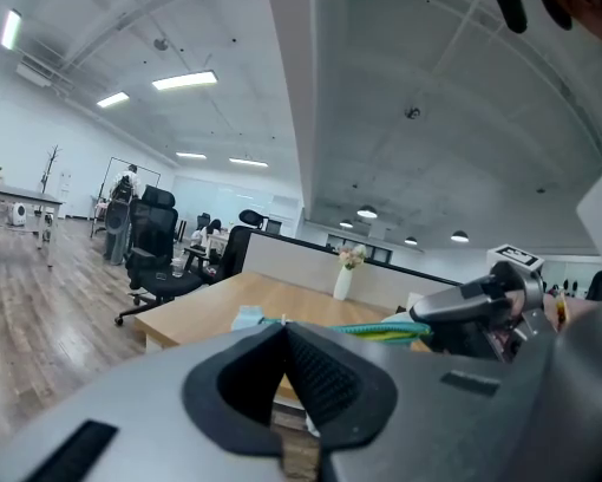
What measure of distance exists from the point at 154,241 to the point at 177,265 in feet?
1.003

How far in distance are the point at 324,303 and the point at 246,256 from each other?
54.4 centimetres

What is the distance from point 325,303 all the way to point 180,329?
650 mm

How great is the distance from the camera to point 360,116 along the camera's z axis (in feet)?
9.448

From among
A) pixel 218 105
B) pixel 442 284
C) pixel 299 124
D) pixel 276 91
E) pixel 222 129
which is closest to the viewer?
pixel 442 284

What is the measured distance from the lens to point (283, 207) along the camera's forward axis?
17.948 feet

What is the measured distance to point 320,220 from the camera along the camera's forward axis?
6.390 meters

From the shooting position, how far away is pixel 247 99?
3.001 metres

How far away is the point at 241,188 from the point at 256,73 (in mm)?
3457

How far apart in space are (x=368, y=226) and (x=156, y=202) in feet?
20.539

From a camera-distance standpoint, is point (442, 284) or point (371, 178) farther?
point (371, 178)

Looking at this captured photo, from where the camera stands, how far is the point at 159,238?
4.239ft

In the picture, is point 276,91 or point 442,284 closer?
point 442,284

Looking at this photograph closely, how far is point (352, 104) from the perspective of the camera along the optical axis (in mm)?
2655

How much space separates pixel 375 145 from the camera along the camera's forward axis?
3575 mm

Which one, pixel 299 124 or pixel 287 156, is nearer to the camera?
pixel 299 124

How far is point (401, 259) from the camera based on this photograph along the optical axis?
20.408ft

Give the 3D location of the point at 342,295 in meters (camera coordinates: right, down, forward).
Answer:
(0.233, 0.302, 0.957)

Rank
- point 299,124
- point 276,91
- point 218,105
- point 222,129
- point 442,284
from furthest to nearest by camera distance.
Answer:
point 222,129 → point 218,105 → point 276,91 → point 299,124 → point 442,284

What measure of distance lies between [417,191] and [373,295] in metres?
5.168

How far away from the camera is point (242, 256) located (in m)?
1.071

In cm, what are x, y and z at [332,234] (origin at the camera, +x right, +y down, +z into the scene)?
(112.7, -23.2, 638.0)

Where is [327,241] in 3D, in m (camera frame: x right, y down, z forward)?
(0.958, 0.022, 6.396)
